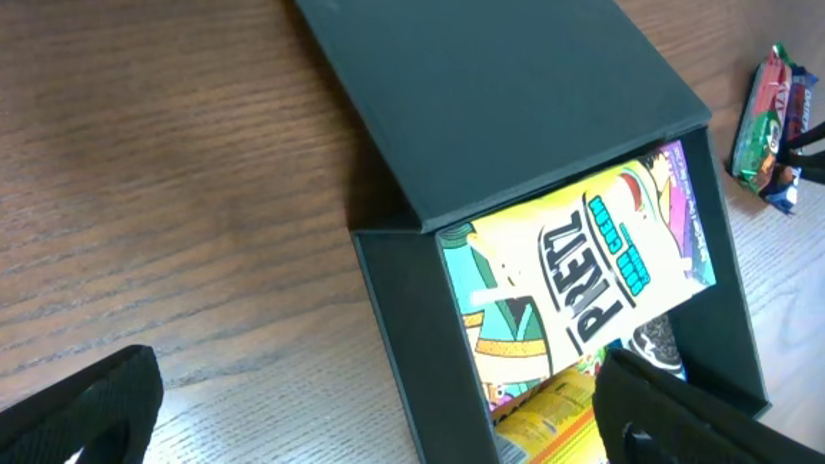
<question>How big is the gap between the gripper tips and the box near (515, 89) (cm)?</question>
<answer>17.2 cm</answer>
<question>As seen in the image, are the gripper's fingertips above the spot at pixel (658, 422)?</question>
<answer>yes</answer>
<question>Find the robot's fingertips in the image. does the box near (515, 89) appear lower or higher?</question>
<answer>higher</answer>
